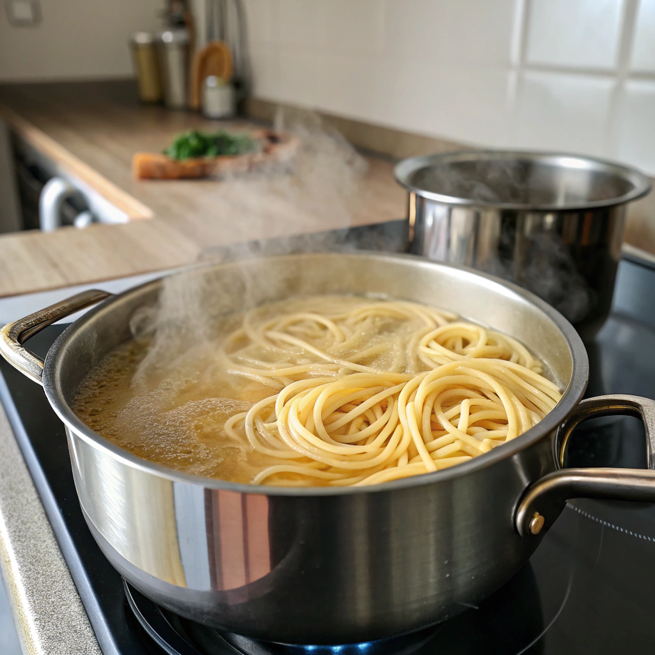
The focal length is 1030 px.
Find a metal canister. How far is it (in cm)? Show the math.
Position in the image: (174, 66)
Edge pixels: (173, 29), (176, 109)
Size in the image = sqrt((176 - 173)^2 + (109 - 29)^2) = 80 px
Real size ≈ 16.5 cm
Distance = focal length * real size / size in the image = 1030 * 16.5 / 80 = 212.4 cm
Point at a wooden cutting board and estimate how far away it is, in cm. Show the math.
Position in the image: (219, 164)
Edge pixels: (133, 173), (298, 148)
Size in the image = sqrt((298 - 133)^2 + (173 - 148)^2) = 167 px
Real size ≈ 23.2 cm
Distance = focal length * real size / size in the image = 1030 * 23.2 / 167 = 143.1 cm
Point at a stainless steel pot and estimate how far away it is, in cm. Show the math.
Position in the image: (526, 220)
Edge pixels: (398, 181), (620, 250)
Size in the image = sqrt((620 - 398)^2 + (250 - 181)^2) = 232 px
Real size ≈ 19.1 cm
Distance = focal length * real size / size in the image = 1030 * 19.1 / 232 = 84.8 cm
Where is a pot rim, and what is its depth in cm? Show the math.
Position in the image: (270, 490)
Edge pixels: (54, 408), (584, 388)
Size in the image = sqrt((584 - 54)^2 + (408 - 388)^2) = 530 px
Real size ≈ 28.8 cm
Distance = focal length * real size / size in the image = 1030 * 28.8 / 530 = 56.0 cm
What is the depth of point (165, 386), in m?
0.73
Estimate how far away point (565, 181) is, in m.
0.98
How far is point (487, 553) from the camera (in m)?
0.57
